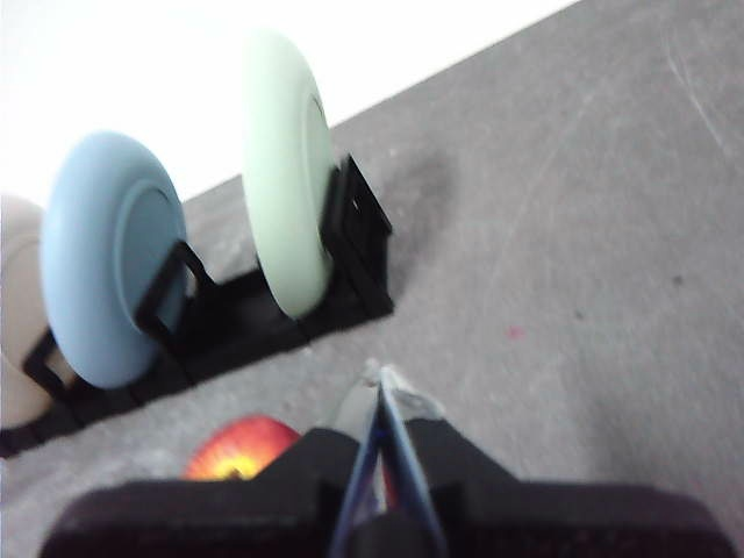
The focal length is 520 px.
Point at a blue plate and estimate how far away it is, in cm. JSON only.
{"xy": [112, 227], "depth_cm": 35.6}
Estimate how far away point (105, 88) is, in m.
0.742
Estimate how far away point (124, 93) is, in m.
0.745
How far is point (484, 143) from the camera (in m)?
0.501
